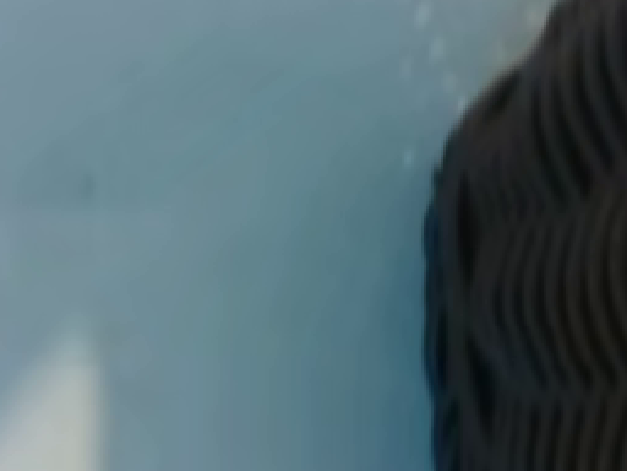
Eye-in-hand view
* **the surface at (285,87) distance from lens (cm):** 22.0
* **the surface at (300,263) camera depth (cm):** 21.7
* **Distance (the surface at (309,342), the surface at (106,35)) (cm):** 6.1
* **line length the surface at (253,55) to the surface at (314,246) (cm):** 3.4
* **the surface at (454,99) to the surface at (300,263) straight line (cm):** 4.4
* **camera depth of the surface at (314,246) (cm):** 21.9
